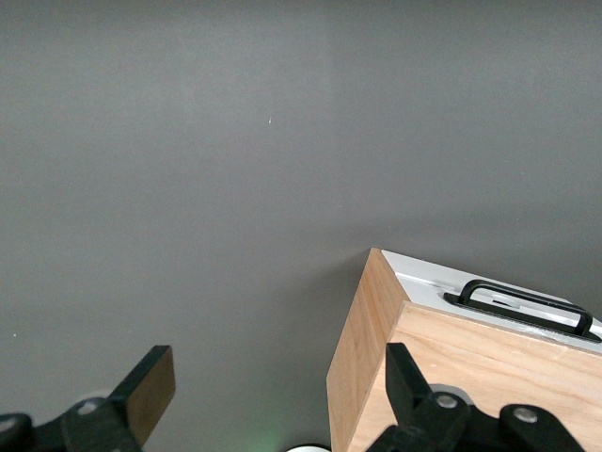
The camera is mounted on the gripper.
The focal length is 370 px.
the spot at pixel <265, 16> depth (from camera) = 0.511 metres
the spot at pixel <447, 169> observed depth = 0.561 metres
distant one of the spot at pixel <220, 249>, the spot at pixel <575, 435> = The spot at pixel <220, 249>
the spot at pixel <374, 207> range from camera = 0.577 metres
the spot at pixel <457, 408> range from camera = 0.102 metres
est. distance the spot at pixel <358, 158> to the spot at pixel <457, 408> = 0.485 metres
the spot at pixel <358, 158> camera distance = 0.558 metres
